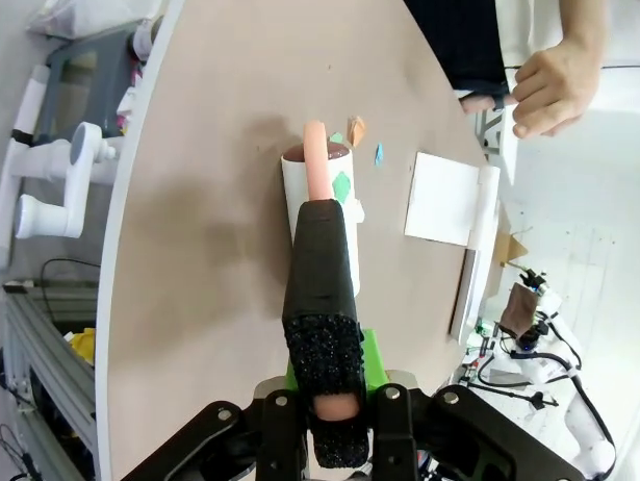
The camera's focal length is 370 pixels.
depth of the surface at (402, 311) approximately 49.9 centimetres
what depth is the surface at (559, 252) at approximately 351.0 centimetres
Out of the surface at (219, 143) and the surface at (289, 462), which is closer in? the surface at (289, 462)
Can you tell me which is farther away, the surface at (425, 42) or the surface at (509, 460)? the surface at (425, 42)
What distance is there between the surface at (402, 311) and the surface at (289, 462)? approximately 43.6 centimetres
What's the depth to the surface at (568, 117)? approximately 30.3 centimetres
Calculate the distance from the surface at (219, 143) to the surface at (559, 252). approximately 424.7 centimetres
